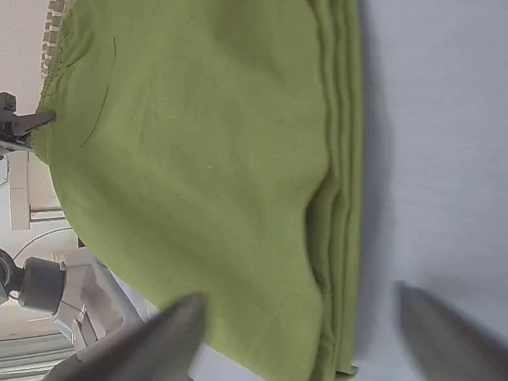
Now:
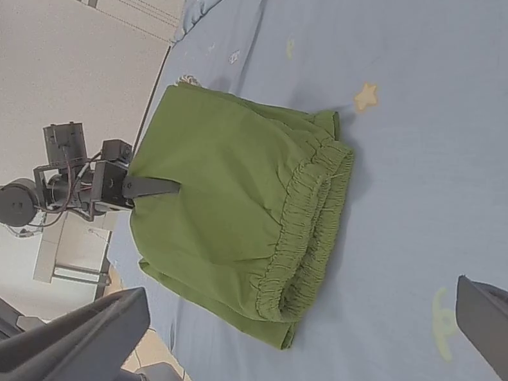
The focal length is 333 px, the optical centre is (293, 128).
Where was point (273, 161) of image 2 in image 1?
moved
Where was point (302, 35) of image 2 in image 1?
out of view
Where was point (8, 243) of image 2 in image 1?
out of view
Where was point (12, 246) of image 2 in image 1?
out of view
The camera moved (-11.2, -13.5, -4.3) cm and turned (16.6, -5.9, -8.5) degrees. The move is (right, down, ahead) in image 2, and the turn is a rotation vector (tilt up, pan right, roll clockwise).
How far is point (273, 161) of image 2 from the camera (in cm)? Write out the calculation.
In image 1: it moved, so can't triangulate
Depth ≈ 33.7 cm
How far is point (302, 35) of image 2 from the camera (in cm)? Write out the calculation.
In image 1: out of view, so can't triangulate
Depth ≈ 52.0 cm
